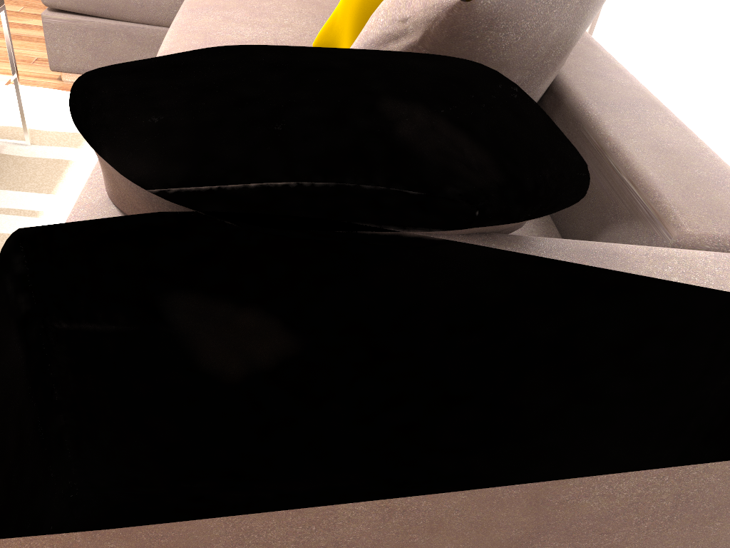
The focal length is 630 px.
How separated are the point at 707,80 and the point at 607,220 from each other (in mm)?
811

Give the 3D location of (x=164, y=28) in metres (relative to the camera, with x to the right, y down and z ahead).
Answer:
(-0.85, -1.03, 2.67)

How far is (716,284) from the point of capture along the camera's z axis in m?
0.88

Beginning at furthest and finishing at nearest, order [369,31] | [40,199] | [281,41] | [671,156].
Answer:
[40,199] > [281,41] > [671,156] > [369,31]

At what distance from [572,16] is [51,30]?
7.59 feet

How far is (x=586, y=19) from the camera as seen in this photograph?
3.98 feet

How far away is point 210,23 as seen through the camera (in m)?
2.00

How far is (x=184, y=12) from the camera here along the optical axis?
6.80 feet

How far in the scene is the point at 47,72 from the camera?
2852mm

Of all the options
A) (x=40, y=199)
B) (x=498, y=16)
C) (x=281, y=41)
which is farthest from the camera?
(x=40, y=199)

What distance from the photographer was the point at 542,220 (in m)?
1.35

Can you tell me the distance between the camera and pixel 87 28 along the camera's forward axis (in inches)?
104

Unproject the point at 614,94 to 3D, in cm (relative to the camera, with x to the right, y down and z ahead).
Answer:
(57, -41, 144)

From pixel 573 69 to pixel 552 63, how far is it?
32 cm

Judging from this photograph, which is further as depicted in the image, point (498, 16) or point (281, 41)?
point (281, 41)

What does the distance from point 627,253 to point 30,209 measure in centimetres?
184

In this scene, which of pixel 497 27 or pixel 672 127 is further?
pixel 672 127

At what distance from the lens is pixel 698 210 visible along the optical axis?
1049 millimetres

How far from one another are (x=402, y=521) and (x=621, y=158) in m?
0.77

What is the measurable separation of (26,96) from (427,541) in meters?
2.52

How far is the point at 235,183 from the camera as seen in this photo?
1.24 meters

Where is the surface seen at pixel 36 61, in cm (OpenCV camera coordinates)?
(-152, -98, 292)

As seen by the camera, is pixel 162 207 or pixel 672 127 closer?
pixel 162 207
